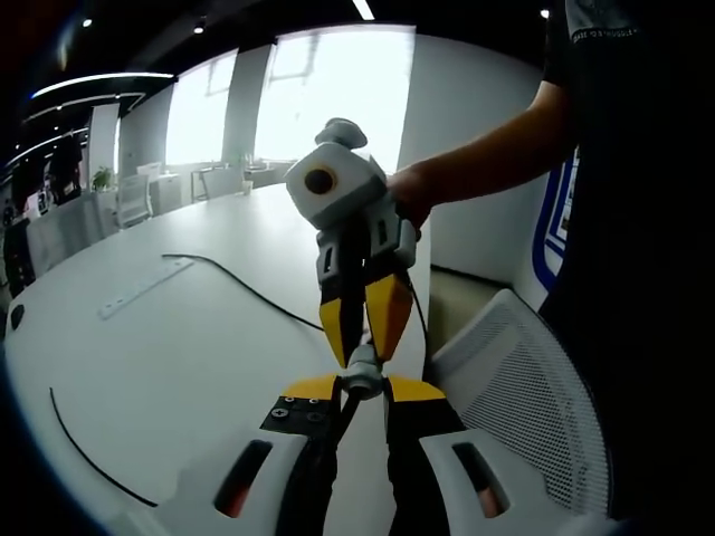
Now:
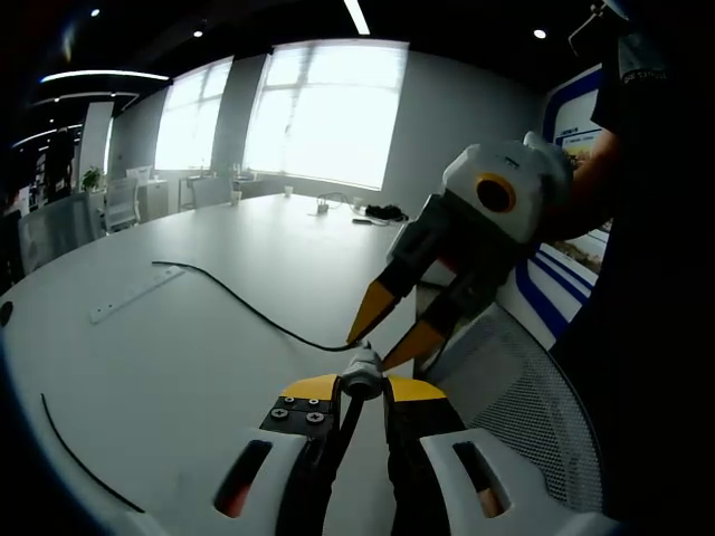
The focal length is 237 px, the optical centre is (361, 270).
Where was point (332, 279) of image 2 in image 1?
hidden
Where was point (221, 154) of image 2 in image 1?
[232, 145]
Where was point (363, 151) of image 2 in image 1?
[376, 135]
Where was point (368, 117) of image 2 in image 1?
[378, 101]
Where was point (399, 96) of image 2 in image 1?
[409, 79]
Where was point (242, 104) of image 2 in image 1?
[251, 95]
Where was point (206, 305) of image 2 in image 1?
[215, 295]
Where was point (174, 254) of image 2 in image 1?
[184, 245]
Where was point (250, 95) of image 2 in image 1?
[258, 86]
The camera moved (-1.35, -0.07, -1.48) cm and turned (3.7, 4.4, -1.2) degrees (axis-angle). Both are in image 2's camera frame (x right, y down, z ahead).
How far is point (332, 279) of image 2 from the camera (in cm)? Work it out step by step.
Same point in image 1: hidden, so can't triangulate
Estimated depth ≈ 61.8 cm
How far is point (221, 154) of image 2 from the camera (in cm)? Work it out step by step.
Same point in image 1: (232, 145)
Lens distortion: too large to triangulate
Estimated depth ≈ 267.7 cm
